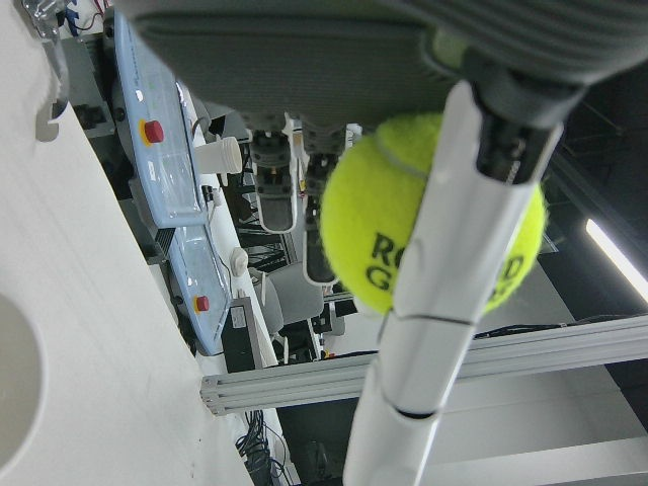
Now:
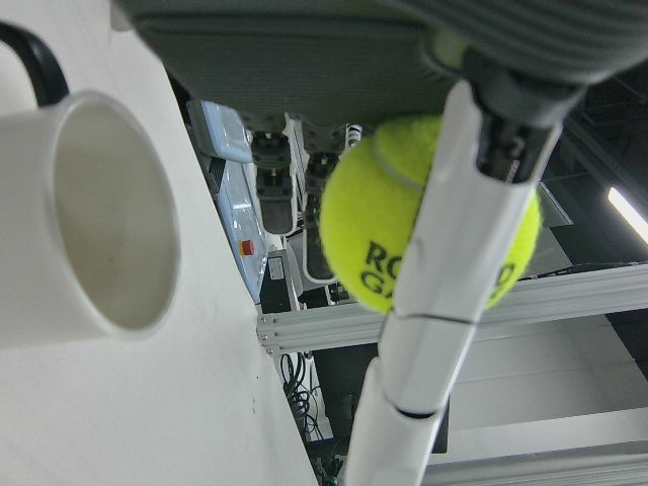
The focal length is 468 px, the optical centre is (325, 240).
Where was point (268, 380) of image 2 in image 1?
[214, 440]
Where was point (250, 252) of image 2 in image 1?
[205, 308]
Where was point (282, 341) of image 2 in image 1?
[229, 402]
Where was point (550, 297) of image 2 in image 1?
[479, 359]
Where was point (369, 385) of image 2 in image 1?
on the gripper
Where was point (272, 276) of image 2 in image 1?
[235, 325]
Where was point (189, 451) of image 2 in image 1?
out of view
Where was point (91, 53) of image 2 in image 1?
[9, 170]
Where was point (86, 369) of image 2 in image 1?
out of view
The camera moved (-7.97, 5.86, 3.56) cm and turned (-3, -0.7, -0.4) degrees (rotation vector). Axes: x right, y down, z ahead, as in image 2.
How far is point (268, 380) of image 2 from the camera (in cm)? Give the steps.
In image 1: (214, 440)
Lens distortion: small
Without the rotation = (214, 440) rotated by (3, 0.7, 0.4) degrees = (221, 410)
Parallax in x = 221 - 268 = -47 px
Pixels from centre = 221 - 325 = -104 px
Depth = (focal length · move right - pixels from centre · move ahead) / parallax = (468 · (-7.97) - (-104) · 3.56) / (-47) = (-3729.96 - (-370.24)) / (-47) = -3359.72 / (-47) = 71.5 cm
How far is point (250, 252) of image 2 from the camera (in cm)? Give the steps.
In image 1: (205, 308)
Lens distortion: small
Without the rotation = (205, 308) rotated by (3, 0.7, 0.4) degrees = (211, 282)
Parallax in x = 211 - 250 = -39 px
Pixels from centre = 211 - 325 = -114 px
Depth = (focal length · move right - pixels from centre · move ahead) / parallax = (468 · (-7.97) - (-114) · 3.56) / (-39) = (-3729.96 - (-405.84)) / (-39) = -3324.12 / (-39) = 85.2 cm
